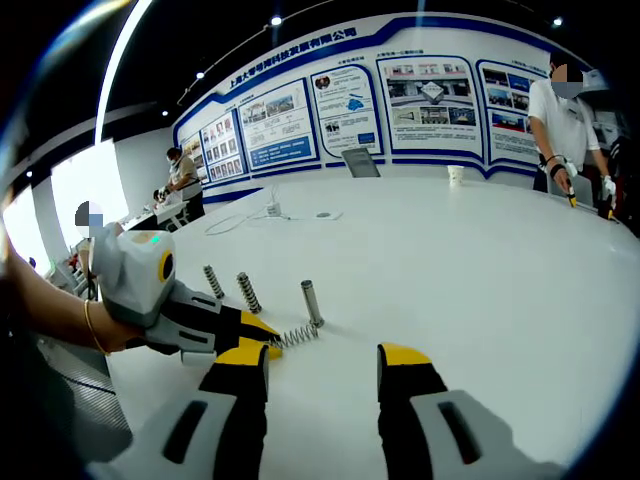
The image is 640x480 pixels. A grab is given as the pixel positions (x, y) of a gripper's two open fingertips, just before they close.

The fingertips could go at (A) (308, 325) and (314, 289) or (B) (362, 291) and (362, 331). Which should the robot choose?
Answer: A

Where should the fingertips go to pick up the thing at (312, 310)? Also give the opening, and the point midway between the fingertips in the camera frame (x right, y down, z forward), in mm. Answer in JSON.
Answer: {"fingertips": [[294, 303], [331, 308]], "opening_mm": 42, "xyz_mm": [-12, 62, 215]}

